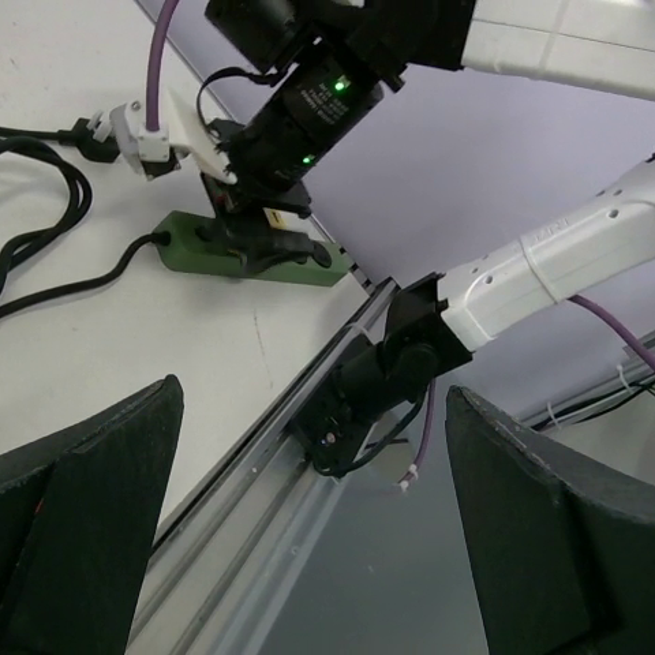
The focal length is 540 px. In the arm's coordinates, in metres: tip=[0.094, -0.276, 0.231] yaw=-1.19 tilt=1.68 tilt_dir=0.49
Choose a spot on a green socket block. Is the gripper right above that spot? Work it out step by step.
Green socket block: at (188, 253)
Spot straight below the gripper: (0, 606)
Error right in the picture ≈ 0.012 m
Error up in the picture ≈ 0.285 m
Picture right, in the arm's axes = (cos(yaw), sin(yaw)) = (cos(-1.19), sin(-1.19)) = (0.372, -0.928)
Picture up, in the arm's axes = (-sin(yaw), cos(yaw)) = (0.928, 0.372)
Move = error right × picture right + error up × picture up = 0.012 × (0.372, -0.928) + 0.285 × (0.928, 0.372) = (0.269, 0.095) m
New position = tip + move = (0.094, -0.276) + (0.269, 0.095) = (0.363, -0.181) m
Distance to move = √(0.269² + 0.095²) = 0.285 m
Lined up (within 0.02 m)? 0.285 ≥ 0.02, so no
